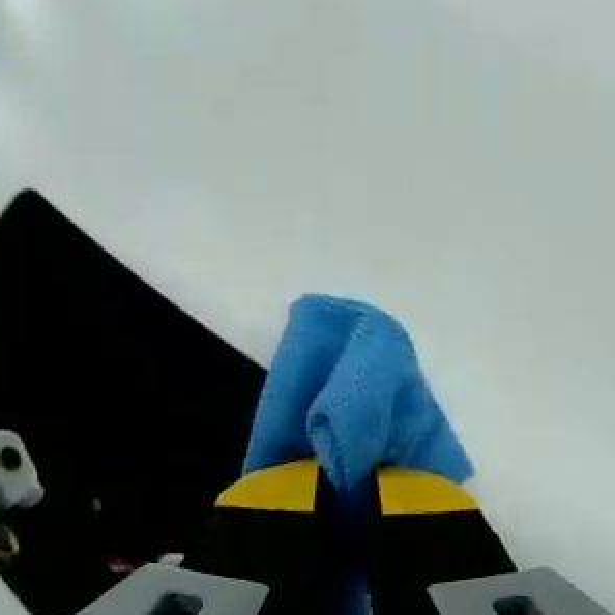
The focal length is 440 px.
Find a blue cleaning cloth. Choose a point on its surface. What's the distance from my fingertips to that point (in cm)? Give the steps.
Where the fingertips would meet: pixel (362, 445), depth ≈ 12.8 cm
Blue cleaning cloth: pixel (348, 402), depth ≈ 10.1 cm
Forward = object depth - fingertip depth = 10.1 - 12.8 = -2.7 cm
Right of the fingertips ≈ -0.6 cm
Down from the fingertips ≈ -2.3 cm
Total distance = √(forward² + right² + down²) = √((-2.7)² + (-0.6)² + (-2.3)²) = 3.6 cm
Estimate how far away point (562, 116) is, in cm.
17.5
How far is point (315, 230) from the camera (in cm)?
16.7
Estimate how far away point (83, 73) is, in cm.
23.4
